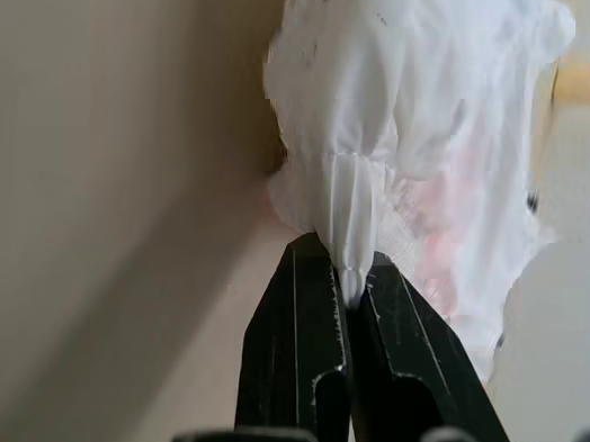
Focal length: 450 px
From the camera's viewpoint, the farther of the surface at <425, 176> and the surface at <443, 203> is the surface at <443, 203>.
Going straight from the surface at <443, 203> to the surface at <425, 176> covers 27 mm.
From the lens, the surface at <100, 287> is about 87 mm away.
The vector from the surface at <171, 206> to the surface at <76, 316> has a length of 29 mm.
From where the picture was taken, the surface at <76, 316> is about 84 mm away.
